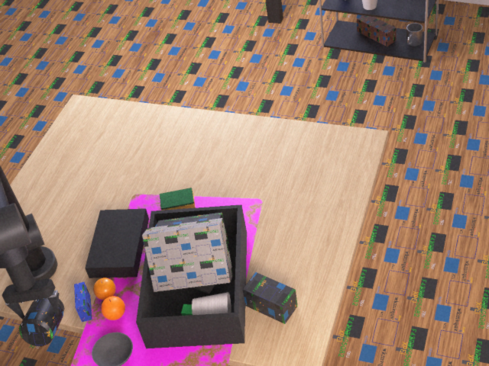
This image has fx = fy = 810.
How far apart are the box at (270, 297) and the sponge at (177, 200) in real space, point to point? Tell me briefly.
It's about 0.50 m.
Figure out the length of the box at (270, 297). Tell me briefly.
It's 0.14 m long.
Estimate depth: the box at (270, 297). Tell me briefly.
That's 2.09 m.
